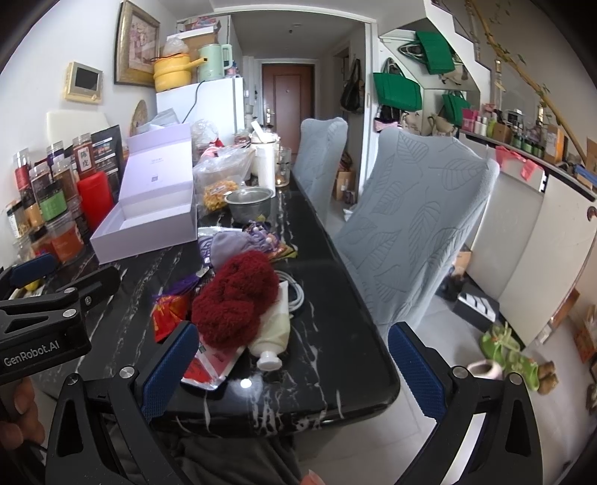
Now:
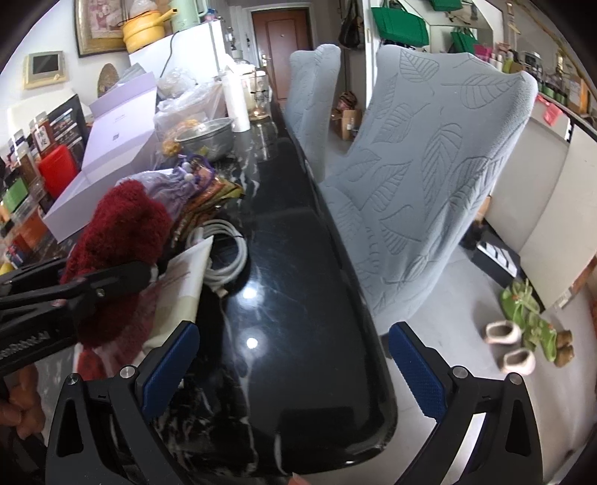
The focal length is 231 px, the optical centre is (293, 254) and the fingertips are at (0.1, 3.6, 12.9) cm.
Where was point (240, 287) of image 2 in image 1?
[300, 313]
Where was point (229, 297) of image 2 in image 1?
[295, 318]
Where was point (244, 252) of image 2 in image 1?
[302, 293]
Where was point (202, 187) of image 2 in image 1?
[272, 248]
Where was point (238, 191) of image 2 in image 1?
[295, 253]
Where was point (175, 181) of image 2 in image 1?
[257, 240]
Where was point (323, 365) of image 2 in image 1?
[356, 353]
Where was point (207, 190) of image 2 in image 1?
[274, 250]
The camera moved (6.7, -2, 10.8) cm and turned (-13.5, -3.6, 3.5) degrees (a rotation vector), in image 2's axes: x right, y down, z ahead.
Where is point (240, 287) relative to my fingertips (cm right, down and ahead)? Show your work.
Match in image 1: (300, 313)
Lens distortion: small
With the camera's turn undone = (300, 313) rotated by (13.5, 3.6, -3.5) degrees = (316, 257)
Parallax in x = 316 - 240 = 76 px
Pixels from centre = 316 - 293 = 23 px
Depth = (focal length · move right - pixels from centre · move ahead) / parallax = (231 · 6.7 - 23 · 10.8) / 76 = (1547.7 - 248.4) / 76 = 1299.3 / 76 = 17.1 cm
Right of the camera = (x - centre x) · depth / focal length = (240 - 293) · 17.1 / 231 = -3.9 cm
Down from the camera = (y - centre y) · depth / focal length = (287 - 254) · 17.1 / 231 = 2.4 cm
From the fingertips = (right, down, depth) - fingertips = (-3.9, 2.4, 17.1) - (0.1, 3.6, 12.9) = (-4.0, -1.2, 4.2) cm
If I closed now, would that point be between the fingertips? no
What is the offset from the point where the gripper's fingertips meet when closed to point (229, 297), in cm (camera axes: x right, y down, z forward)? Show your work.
Match in image 1: (295, 318)
Lens distortion: small
With the camera's turn undone = (295, 318) rotated by (13.5, 3.6, -3.5) degrees = (311, 261)
Parallax in x = 311 - 229 = 82 px
Pixels from centre = 311 - 293 = 18 px
Depth = (focal length · move right - pixels from centre · move ahead) / parallax = (231 · 6.7 - 18 · 10.8) / 82 = (1547.7 - 194.4) / 82 = 1353.3 / 82 = 16.5 cm
Right of the camera ≈ -4.8 cm
Down from the camera ≈ 3.2 cm
From the fingertips = (right, down, depth) - fingertips = (-4.8, 3.2, 16.5) - (0.1, 3.6, 12.9) = (-4.9, -0.4, 3.6) cm
If I closed now, would that point be between the fingertips? no
